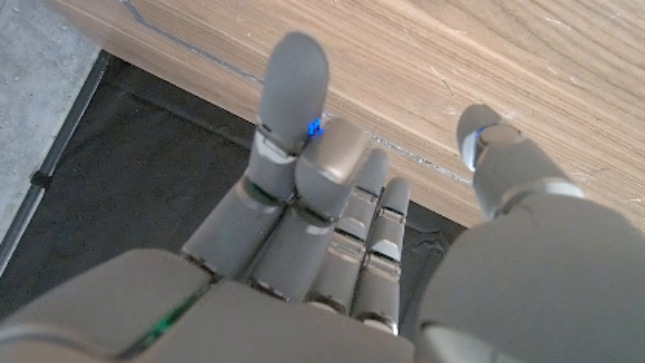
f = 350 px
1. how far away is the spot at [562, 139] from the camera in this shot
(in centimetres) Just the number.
27.9
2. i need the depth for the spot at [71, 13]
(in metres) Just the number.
0.612
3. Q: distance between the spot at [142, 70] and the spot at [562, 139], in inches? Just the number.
30.0
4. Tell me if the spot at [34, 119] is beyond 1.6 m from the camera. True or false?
False.
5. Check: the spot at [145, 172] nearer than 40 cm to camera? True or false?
False.
